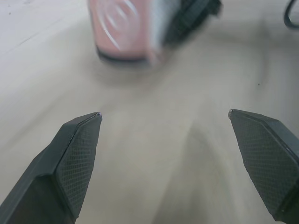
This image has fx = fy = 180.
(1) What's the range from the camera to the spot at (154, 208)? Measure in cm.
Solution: 10.4 cm
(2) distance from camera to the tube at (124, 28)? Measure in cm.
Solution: 12.9 cm
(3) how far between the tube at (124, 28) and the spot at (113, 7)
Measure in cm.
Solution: 1.5 cm
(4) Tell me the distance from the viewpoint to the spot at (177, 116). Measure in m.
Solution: 0.152 m
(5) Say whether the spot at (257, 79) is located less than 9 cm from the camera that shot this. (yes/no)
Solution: no
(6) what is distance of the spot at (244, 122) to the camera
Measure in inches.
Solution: 3.4 in
